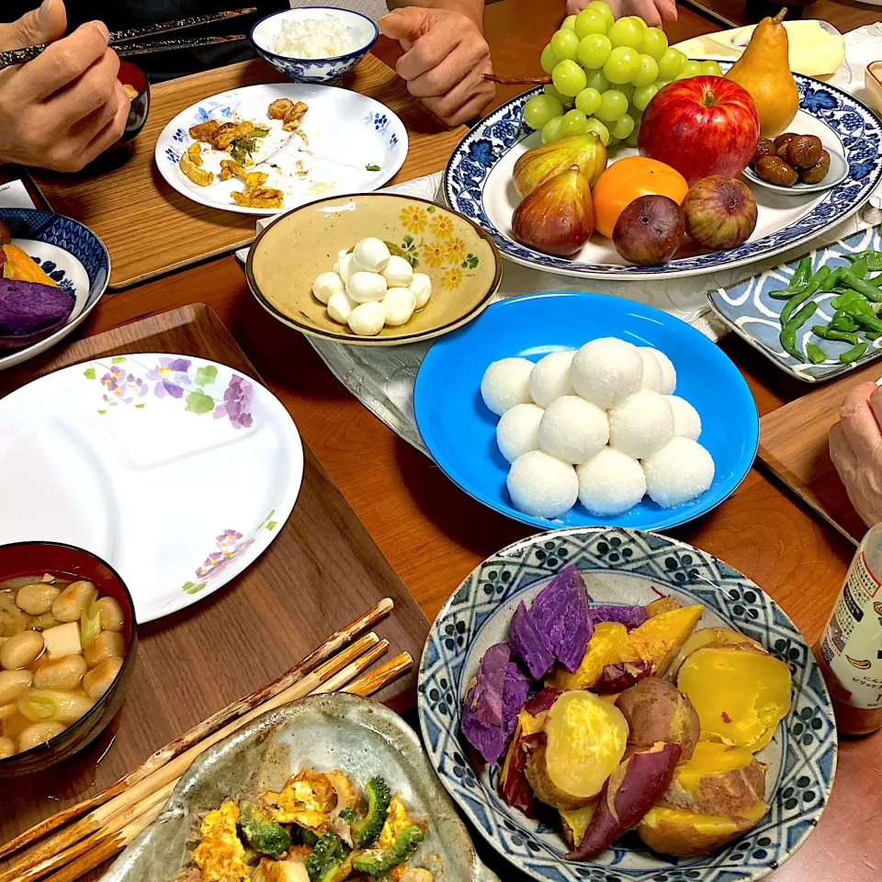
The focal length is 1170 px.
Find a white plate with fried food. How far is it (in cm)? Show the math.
Position in the image: (280, 147)
Edges: (155, 156), (405, 138)
Size in the image = sqrt((405 - 155)^2 + (156 - 138)^2) = 251 px
Physical size: about 23.3 cm
Distance from the camera = focal length * physical size / size in the image = 1170 * 23.3 / 251 = 108.6 cm
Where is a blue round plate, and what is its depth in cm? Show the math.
Position in the image: (571, 330)
Edges: (416, 385), (755, 410)
Size in the image = sqrt((755 - 416)^2 + (410 - 385)^2) = 340 px
Physical size: about 24.4 cm
Distance from the camera = focal length * physical size / size in the image = 1170 * 24.4 / 340 = 84.0 cm
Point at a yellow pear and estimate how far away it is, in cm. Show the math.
Position in the image: (768, 76)
Edges: (763, 19), (774, 136)
Size in the image = sqrt((774 - 763)^2 + (136 - 19)^2) = 118 px
Physical size: about 10.2 cm
Distance from the camera = focal length * physical size / size in the image = 1170 * 10.2 / 118 = 101.1 cm
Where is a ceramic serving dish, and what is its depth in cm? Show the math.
Position in the image: (391, 224)
Edges: (248, 261), (500, 265)
Size in the image = sqrt((500 - 248)^2 + (265 - 261)^2) = 252 px
Physical size: about 19.4 cm
Distance from the camera = focal length * physical size / size in the image = 1170 * 19.4 / 252 = 90.1 cm
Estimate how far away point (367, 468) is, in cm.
82.7
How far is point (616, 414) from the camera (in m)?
0.77
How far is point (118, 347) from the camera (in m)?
0.86
